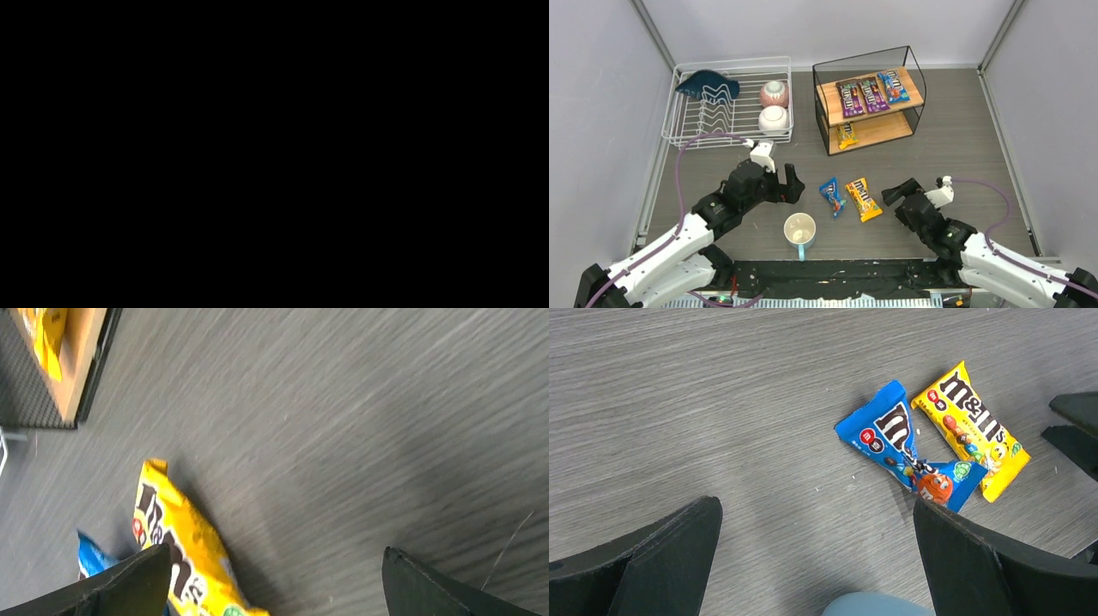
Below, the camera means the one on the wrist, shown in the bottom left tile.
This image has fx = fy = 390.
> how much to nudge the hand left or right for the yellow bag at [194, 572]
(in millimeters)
left by 40
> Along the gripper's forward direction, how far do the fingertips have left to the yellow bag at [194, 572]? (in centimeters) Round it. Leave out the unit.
2
